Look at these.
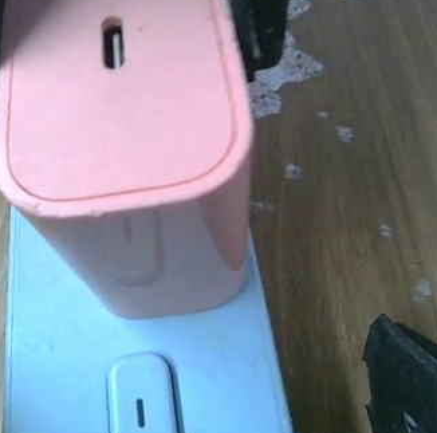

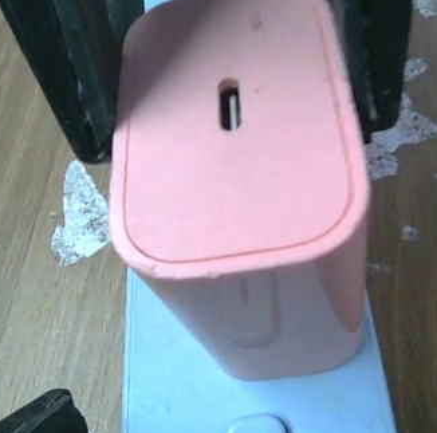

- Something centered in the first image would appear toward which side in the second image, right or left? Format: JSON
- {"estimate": "right"}
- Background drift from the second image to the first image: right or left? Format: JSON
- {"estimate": "left"}
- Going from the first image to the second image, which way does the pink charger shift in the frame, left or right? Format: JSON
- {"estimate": "right"}
